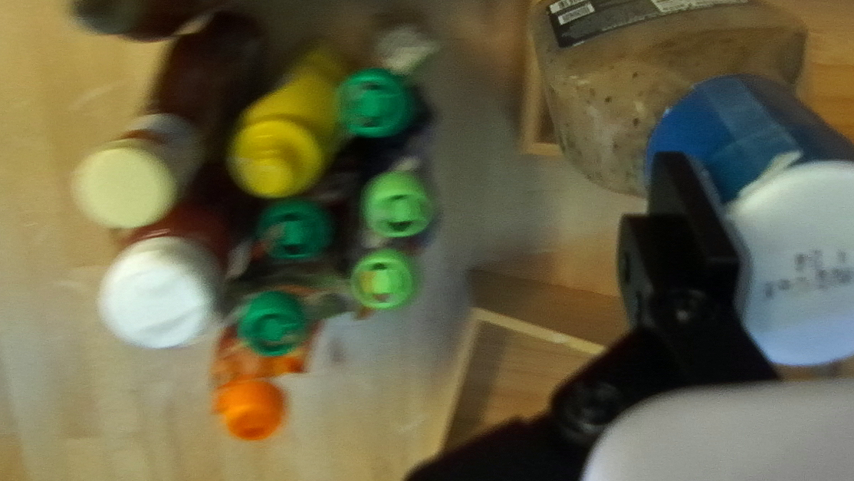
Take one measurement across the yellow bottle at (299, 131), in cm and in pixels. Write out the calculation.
Physical span ≈ 4.6 cm
Endpoints: (264, 96), (329, 161)
Apparent span = √((329 - 264)² + (161 - 96)²) = 92 px
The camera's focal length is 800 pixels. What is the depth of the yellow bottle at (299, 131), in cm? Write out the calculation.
Depth = focal length · physical span / apparent span = 800 · 4.6 / 92 = 40.0 cm
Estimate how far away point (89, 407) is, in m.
0.588
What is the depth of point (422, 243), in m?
0.427
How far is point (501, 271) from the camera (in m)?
0.580
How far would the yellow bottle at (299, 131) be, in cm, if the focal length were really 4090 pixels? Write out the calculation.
Depth = focal length · physical span / apparent span = 4090 · 4.6 / 92 = 204.5 cm
